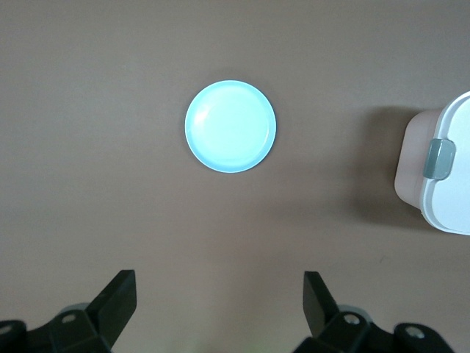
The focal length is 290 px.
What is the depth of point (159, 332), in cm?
68.1
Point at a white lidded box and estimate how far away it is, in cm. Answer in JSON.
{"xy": [444, 173], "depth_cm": 45.9}
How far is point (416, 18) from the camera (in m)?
0.568
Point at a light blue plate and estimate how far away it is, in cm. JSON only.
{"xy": [231, 127], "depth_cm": 59.5}
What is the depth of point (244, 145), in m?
0.601
